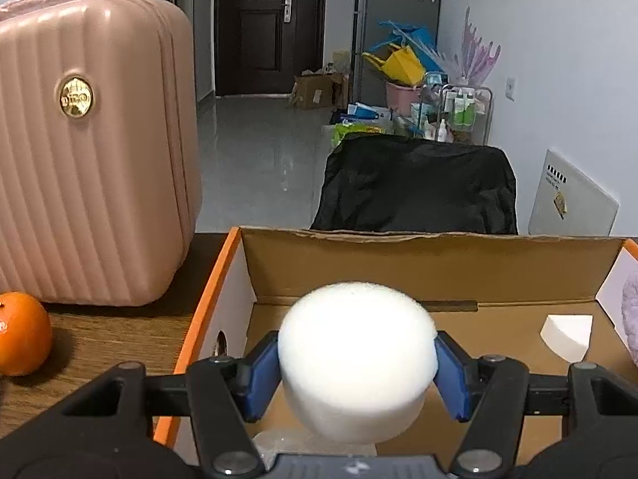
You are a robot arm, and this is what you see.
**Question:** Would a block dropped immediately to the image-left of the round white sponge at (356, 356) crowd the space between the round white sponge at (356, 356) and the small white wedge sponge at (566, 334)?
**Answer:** No.

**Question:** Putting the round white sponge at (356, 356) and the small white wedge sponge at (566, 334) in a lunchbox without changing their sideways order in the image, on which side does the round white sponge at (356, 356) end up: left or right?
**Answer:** Left.

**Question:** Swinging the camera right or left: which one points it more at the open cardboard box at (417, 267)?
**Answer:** Right.

